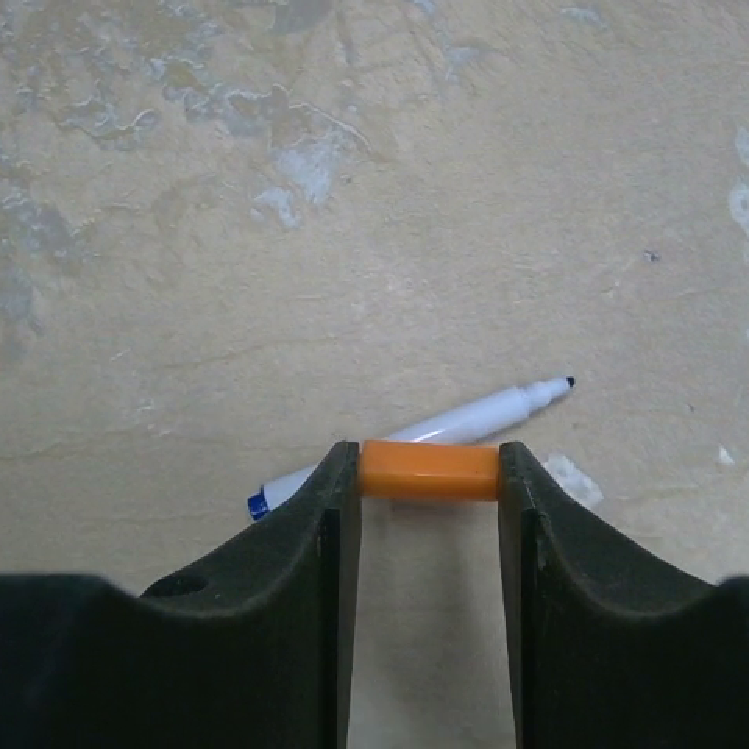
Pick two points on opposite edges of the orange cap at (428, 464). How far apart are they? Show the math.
Physical span ≈ 1.2 cm
Edge pixels: (427, 500), (430, 444)
Span in the image = √((430 - 427)² + (500 - 444)²) = 56 px
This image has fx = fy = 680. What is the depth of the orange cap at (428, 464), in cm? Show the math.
Depth = focal length × physical span / span in the image = 680 × 1.2 / 56 = 14.6 cm
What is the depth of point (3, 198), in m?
0.186
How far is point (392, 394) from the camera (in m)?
0.174
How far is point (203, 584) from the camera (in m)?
0.072
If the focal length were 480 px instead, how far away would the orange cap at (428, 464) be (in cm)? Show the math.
Depth = focal length × physical span / span in the image = 480 × 1.2 / 56 = 10.3 cm
